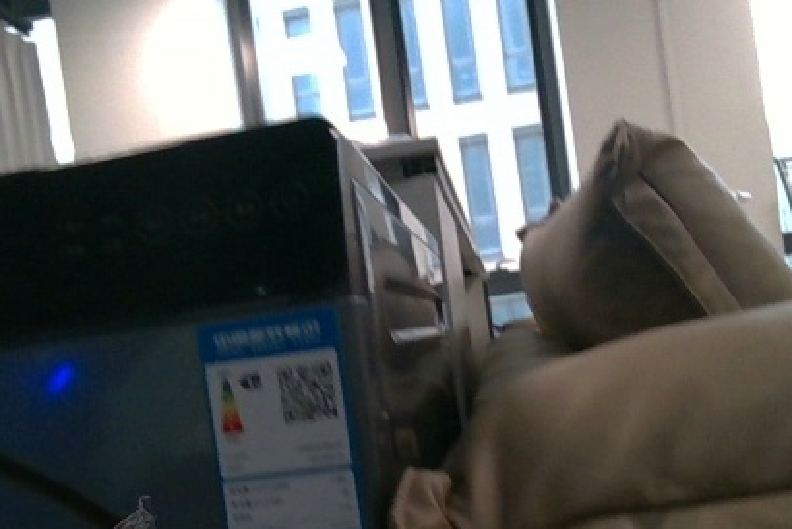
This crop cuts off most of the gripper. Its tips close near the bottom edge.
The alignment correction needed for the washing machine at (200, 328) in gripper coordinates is 9.6 cm left and 9.6 cm down.
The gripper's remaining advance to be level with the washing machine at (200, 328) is 23.3 cm.
